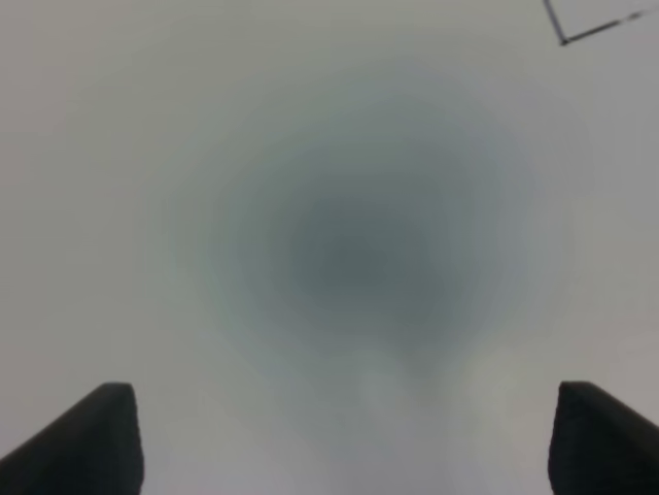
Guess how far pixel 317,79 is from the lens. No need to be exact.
399 mm
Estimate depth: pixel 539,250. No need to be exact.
381 mm
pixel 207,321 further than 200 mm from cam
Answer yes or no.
yes
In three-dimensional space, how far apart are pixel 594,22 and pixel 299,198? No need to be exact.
206 mm
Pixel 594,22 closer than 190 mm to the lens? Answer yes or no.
no
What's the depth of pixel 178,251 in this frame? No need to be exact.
415 mm
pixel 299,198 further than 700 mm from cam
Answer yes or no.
no
